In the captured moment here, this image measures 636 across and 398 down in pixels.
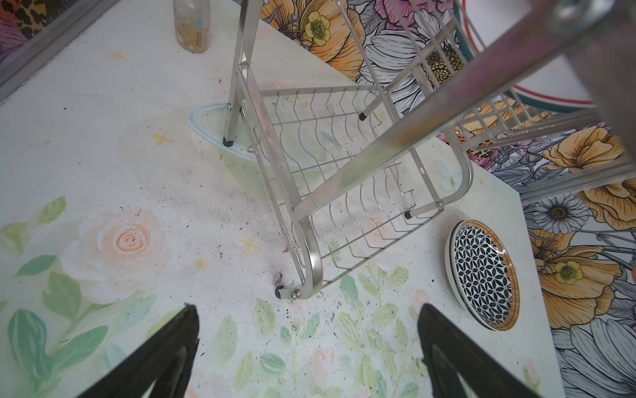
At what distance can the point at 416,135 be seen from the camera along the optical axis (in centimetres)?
9.7

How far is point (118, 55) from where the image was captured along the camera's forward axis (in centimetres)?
32.2

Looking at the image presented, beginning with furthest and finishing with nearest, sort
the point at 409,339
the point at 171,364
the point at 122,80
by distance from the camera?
1. the point at 409,339
2. the point at 122,80
3. the point at 171,364

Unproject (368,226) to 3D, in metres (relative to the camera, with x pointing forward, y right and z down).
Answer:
(0.417, 0.108, 0.058)

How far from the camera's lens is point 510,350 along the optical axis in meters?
0.476

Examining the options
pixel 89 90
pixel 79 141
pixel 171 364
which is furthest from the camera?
pixel 89 90

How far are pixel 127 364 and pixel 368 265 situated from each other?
36.5cm

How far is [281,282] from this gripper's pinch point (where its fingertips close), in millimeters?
234

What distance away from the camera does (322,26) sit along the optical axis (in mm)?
479

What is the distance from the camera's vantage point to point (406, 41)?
459 millimetres

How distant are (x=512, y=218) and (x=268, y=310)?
769mm

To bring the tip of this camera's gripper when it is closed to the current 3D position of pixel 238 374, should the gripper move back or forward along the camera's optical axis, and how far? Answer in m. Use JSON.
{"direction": "forward", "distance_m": 0.165}

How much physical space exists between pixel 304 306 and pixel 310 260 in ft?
0.525

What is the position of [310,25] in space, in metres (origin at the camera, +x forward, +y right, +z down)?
(0.483, 0.000, -0.339)

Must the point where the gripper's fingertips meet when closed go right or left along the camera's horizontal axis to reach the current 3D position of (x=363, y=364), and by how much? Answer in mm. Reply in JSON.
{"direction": "right", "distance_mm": 77}

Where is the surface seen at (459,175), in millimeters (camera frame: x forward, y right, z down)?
(620, 414, -44)

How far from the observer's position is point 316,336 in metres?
0.312

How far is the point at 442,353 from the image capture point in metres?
0.080

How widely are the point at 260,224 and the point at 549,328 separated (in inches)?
30.32

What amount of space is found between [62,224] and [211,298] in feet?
0.567

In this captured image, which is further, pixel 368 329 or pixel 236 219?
pixel 368 329

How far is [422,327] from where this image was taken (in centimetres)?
9.3

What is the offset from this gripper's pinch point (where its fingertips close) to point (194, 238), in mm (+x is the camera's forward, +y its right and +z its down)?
(192, -150, 4)

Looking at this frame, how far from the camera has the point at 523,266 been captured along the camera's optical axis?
60.6cm

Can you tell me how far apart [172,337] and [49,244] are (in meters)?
0.268

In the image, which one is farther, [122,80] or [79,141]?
[122,80]

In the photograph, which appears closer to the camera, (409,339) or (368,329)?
(368,329)
